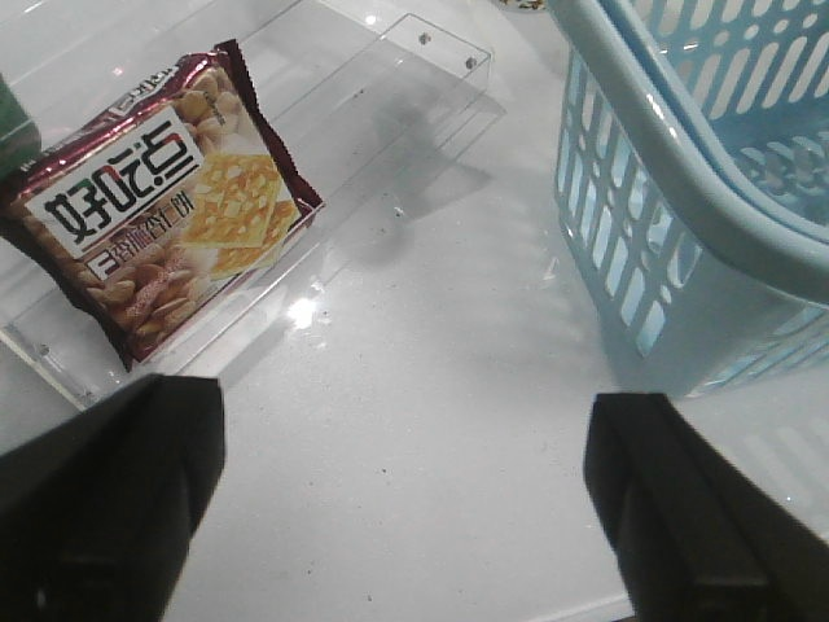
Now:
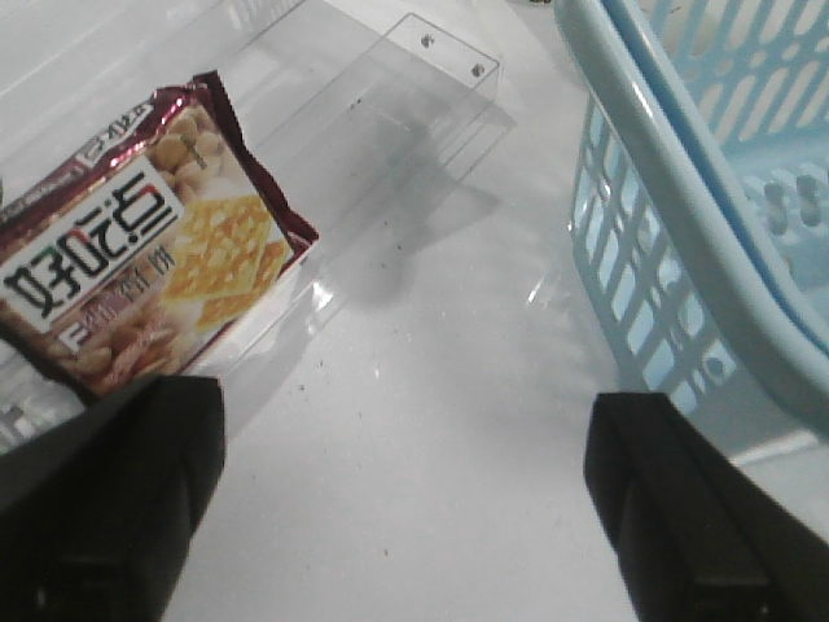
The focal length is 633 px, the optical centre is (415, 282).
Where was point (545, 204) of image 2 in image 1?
[533, 177]
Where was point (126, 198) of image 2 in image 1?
[153, 143]
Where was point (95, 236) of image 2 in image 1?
[125, 174]
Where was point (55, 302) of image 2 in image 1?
[87, 230]
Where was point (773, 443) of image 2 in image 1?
[731, 345]
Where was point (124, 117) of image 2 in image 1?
[153, 76]
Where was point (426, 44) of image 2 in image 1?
[424, 41]
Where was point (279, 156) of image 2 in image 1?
[288, 138]
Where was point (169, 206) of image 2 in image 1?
[190, 155]
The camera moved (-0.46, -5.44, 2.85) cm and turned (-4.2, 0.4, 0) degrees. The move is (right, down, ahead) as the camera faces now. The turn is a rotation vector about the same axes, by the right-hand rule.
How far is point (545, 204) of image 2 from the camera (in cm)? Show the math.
In image 1: (533, 177)
Lens distortion: small
Corrected for the turn = (533, 177) rotated by (4.2, -0.4, 0) degrees = (530, 129)
Disparity in y = 129 - 204 = -75 px
Pixels from centre = 129 - 282 = -153 px
Depth = (focal length · move down - pixels from centre · move ahead) / disparity = (633 · (-5.44) - (-153) · 2.85) / (-75) = (-3443.52 - (-436.05)) / (-75) = -3007.47 / (-75) = 40.1 cm
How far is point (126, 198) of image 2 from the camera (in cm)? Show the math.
In image 1: (153, 143)
Lens distortion: small
Corrected for the turn = (153, 143) rotated by (4.2, -0.4, 0) degrees = (143, 93)
Disparity in y = 93 - 198 = -105 px
Pixels from centre = 93 - 282 = -189 px
Depth = (focal length · move down - pixels from centre · move ahead) / disparity = (633 · (-5.44) - (-189) · 2.85) / (-105) = (-3443.52 - (-538.65)) / (-105) = -2904.87 / (-105) = 27.7 cm
